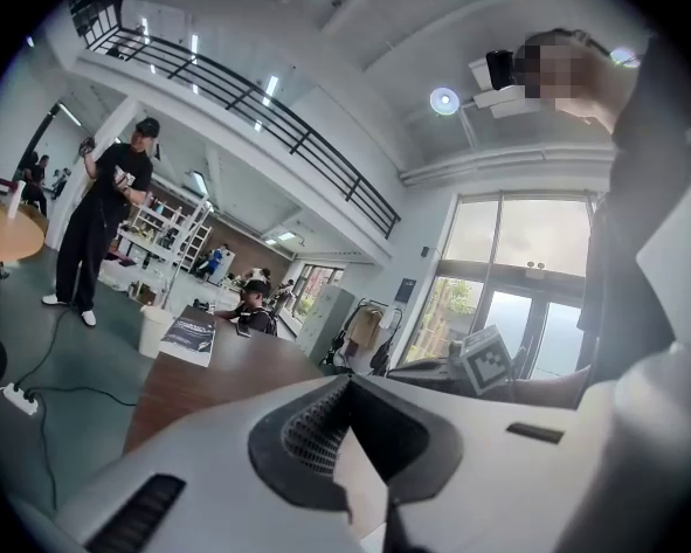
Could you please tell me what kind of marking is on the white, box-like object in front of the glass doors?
A blocky, square marker pattern
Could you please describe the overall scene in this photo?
This is a wide, fisheye view of a bright indoor workspace with a high ceiling and an upper level behind a black railing. A person in dark clothes and a cap stands on the left, and other people can be seen further back. There is a brown table in the middle, tall glass doors and windows on the right, and pale gripper parts in the foreground.
Let me check the distance from the surface at column 262, row 246 to the surface at column 360, row 170. Use cm. Leave out the unit.
484
Give me the direct distance from the table at column 208, row 379 to the surface at column 385, row 340. Use cm. Leave out the unit.
278
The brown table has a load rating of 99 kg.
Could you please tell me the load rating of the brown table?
99 kg
